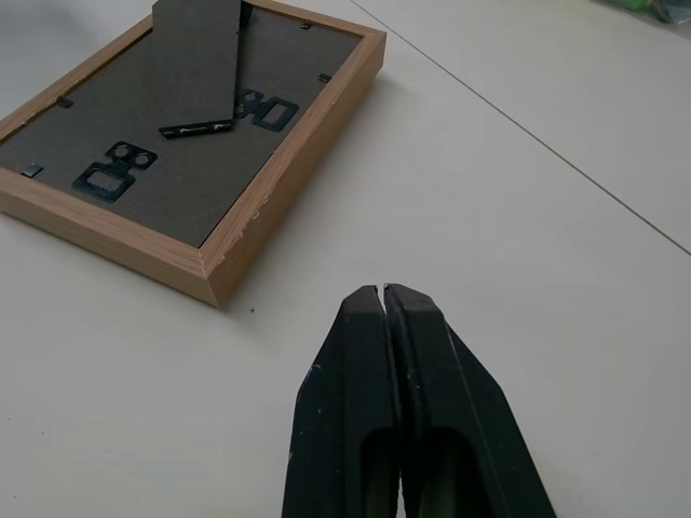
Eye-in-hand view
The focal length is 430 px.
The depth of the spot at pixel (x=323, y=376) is 0.07 m.
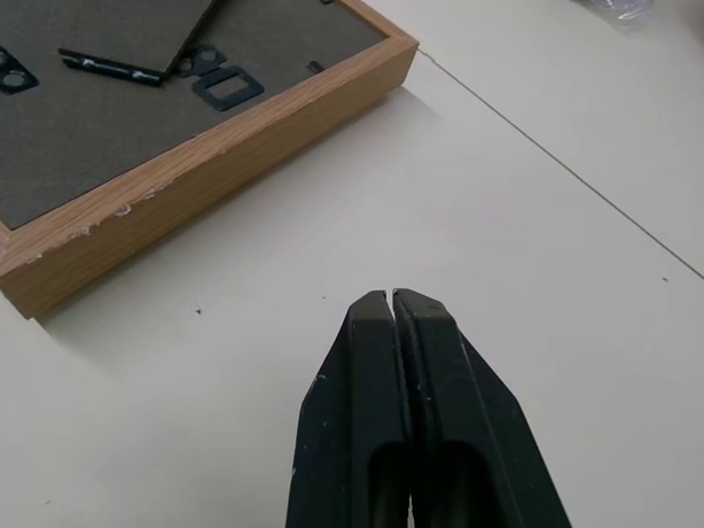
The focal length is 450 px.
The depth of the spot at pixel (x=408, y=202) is 0.17 m.
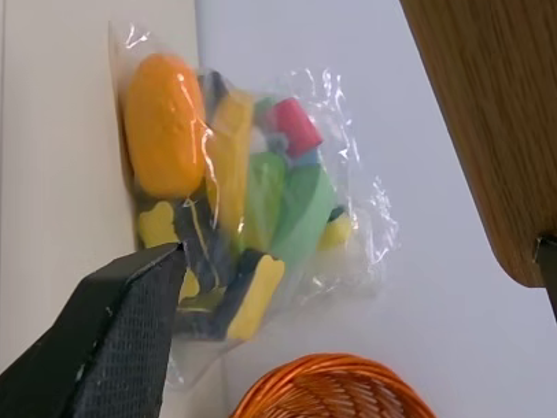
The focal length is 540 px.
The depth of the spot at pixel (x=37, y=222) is 0.25 m.
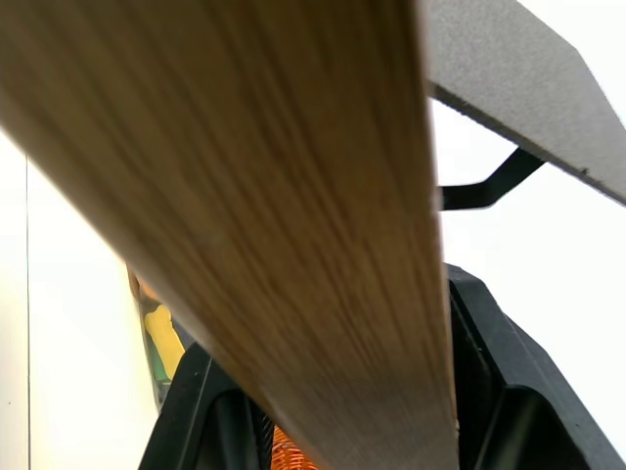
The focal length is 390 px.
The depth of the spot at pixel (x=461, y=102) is 0.06 m.
